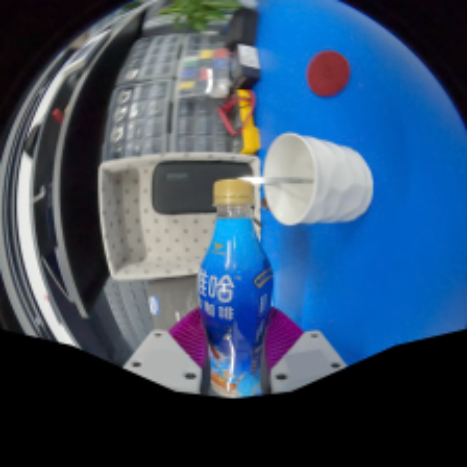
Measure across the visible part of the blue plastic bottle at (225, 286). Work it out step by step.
Real span ≈ 4.2 cm
Endpoints: (199, 286), (272, 286)
Span in pixels = 272 − 199 = 73 px
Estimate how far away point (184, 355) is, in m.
0.07
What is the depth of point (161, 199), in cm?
33.0
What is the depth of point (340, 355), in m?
0.18
